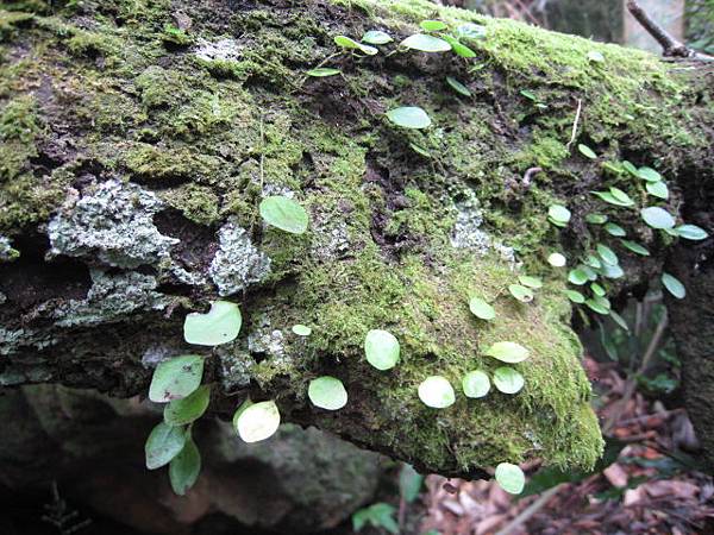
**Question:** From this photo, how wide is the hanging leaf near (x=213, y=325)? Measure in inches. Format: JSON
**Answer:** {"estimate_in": 0.6}

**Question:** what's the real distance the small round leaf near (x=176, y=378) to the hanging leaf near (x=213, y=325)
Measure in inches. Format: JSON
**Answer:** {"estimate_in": 1.0}

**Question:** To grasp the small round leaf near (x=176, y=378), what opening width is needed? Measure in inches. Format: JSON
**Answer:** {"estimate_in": 0.6}

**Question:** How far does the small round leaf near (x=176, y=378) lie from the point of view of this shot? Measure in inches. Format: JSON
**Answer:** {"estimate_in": 10.2}

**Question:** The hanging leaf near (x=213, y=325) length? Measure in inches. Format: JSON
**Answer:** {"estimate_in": 0.9}

